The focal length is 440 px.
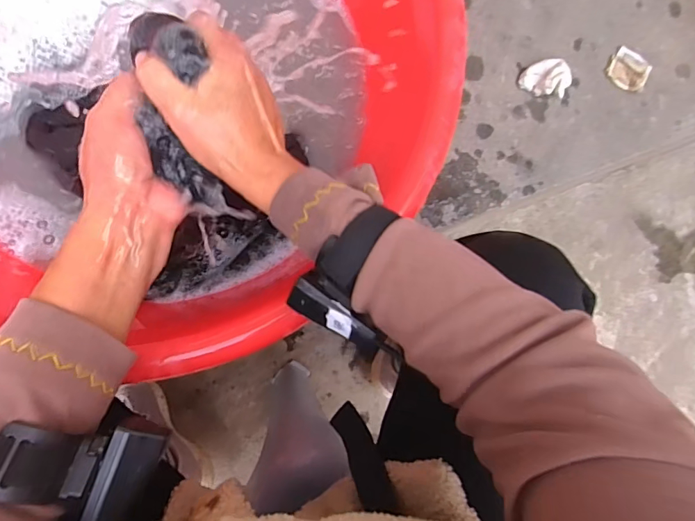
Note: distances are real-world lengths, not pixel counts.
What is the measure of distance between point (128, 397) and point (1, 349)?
0.465 meters

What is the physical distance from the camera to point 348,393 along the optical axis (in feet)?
2.506

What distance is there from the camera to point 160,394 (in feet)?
2.356

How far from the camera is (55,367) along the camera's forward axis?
0.245 metres

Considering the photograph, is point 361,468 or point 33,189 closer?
point 361,468

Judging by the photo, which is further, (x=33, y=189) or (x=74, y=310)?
(x=33, y=189)

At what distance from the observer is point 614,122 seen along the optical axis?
626mm

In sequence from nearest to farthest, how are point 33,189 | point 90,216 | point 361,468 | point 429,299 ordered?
point 429,299 → point 90,216 → point 361,468 → point 33,189

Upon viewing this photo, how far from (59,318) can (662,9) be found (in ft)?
2.779

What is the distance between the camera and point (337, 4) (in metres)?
0.531

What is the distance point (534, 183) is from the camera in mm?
598

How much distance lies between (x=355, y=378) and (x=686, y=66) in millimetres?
698

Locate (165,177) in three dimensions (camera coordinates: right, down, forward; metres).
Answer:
(-0.130, -0.059, 0.315)

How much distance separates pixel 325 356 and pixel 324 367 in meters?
0.020

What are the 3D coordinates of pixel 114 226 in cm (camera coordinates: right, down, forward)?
(-14.7, -2.1, 27.9)

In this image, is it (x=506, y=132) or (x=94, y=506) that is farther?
(x=506, y=132)

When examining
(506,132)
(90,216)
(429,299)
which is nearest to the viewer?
(429,299)

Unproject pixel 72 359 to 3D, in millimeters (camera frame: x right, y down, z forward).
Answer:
(-156, 56, 251)

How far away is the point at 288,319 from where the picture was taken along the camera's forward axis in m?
0.363

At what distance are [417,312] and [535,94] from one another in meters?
0.485

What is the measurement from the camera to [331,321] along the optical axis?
1.023 feet

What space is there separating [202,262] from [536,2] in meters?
0.576

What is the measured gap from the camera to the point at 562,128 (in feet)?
1.997
